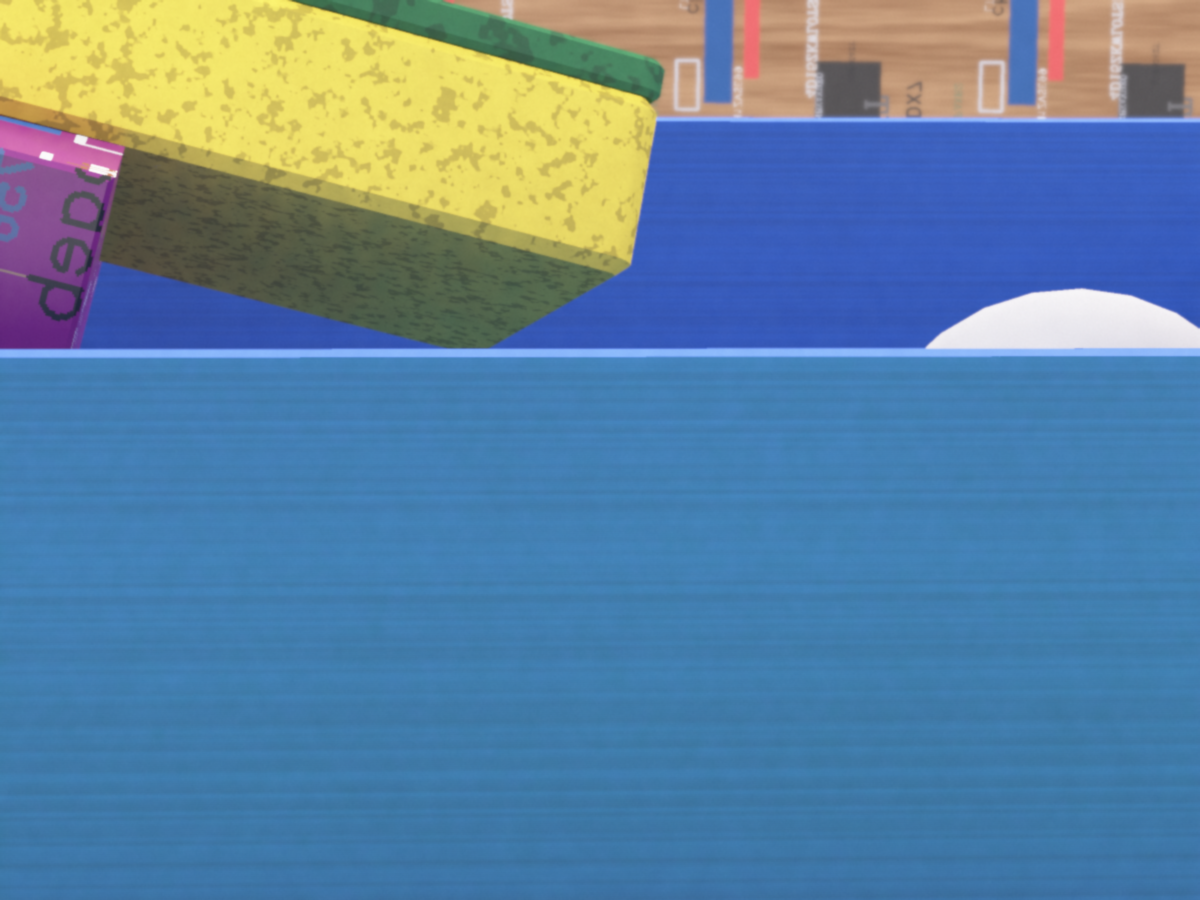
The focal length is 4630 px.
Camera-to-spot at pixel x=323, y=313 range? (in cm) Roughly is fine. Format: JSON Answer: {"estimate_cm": 74}
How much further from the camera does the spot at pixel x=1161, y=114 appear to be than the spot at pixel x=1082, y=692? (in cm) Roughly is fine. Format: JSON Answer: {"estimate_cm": 372}
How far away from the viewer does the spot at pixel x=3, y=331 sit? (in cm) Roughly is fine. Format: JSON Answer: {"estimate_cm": 63}
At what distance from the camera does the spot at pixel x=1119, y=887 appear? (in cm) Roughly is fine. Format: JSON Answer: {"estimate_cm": 60}
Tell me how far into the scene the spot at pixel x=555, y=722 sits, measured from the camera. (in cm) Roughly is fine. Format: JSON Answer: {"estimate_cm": 59}
